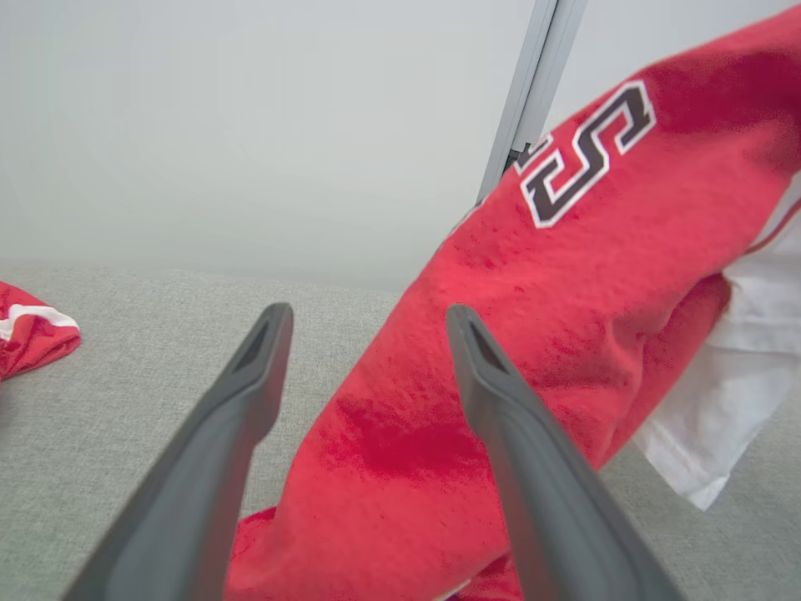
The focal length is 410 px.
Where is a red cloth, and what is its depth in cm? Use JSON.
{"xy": [596, 289], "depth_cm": 15.2}
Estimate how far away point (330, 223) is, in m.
0.688
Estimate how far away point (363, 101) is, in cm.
59.9
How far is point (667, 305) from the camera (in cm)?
15.0
